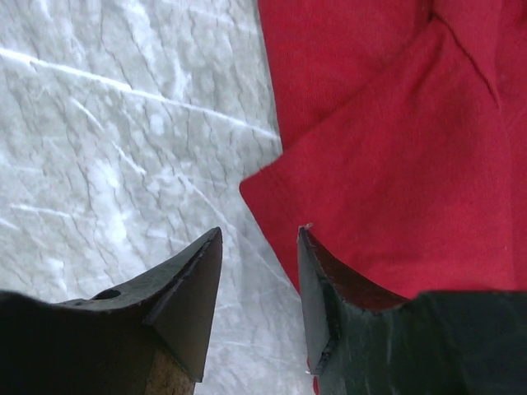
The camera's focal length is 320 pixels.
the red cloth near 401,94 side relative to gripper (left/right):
right
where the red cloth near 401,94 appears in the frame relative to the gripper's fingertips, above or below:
above
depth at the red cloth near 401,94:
0.134 meters
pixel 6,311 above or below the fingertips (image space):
below
